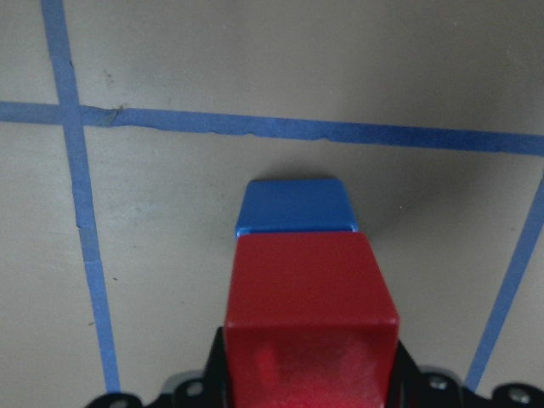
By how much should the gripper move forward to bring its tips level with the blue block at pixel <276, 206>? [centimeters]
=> 2.0
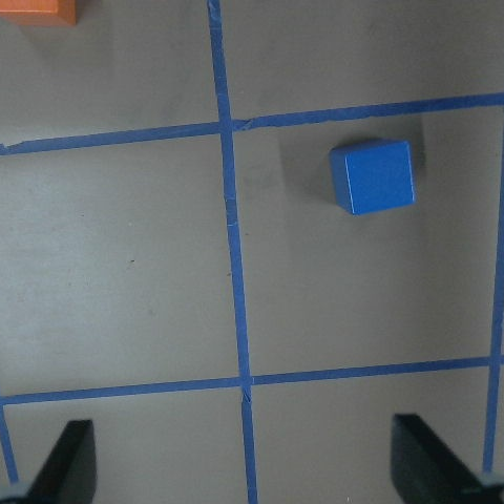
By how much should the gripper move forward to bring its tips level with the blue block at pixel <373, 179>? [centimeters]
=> 22.3
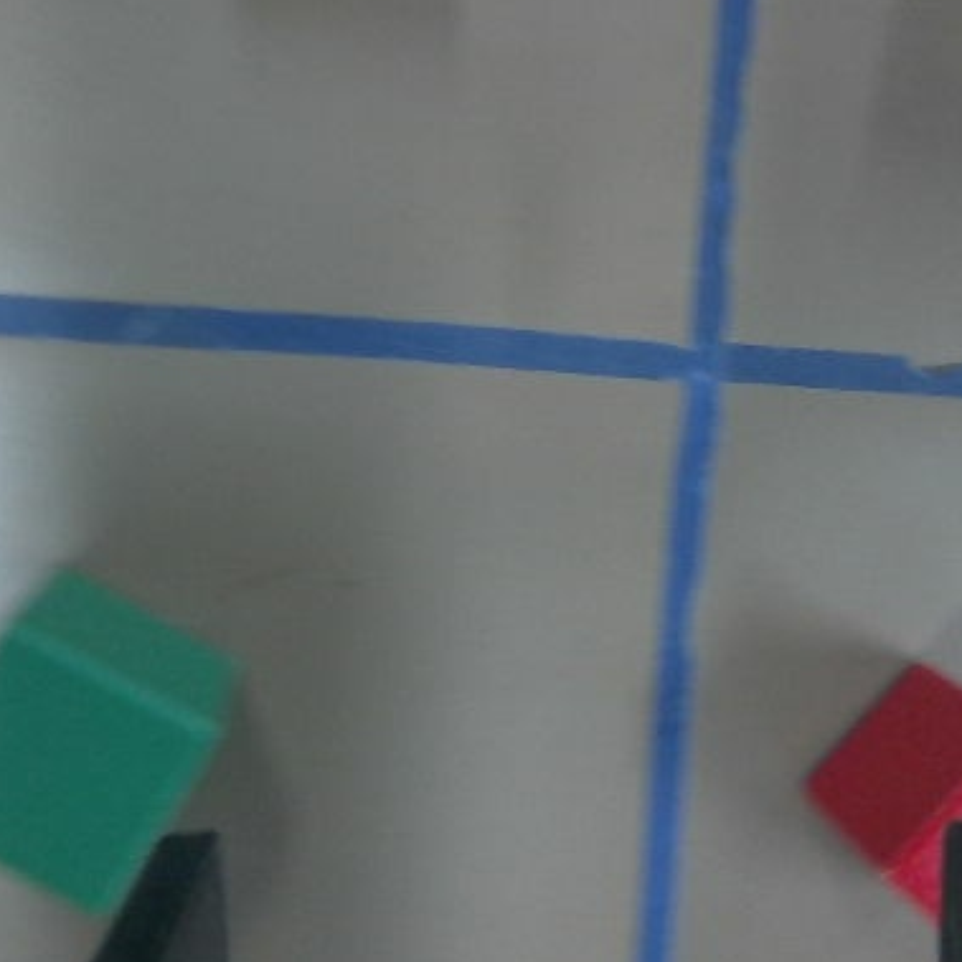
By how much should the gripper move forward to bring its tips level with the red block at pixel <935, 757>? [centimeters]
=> 12.6
